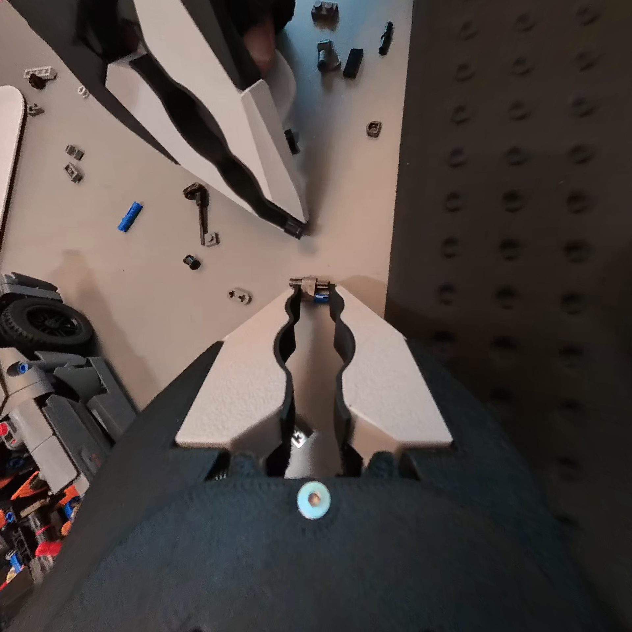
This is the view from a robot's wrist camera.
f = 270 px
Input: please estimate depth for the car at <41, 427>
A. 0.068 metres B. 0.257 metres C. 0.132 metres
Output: C.
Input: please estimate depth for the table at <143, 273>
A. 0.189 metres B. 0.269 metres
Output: A.
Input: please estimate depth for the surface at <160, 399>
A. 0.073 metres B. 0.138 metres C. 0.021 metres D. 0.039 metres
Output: A.
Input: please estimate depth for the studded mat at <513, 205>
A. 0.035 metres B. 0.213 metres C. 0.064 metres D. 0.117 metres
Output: D.
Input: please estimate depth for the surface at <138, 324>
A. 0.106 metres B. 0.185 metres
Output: B.
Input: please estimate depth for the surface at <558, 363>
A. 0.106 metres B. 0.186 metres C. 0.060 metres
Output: A.
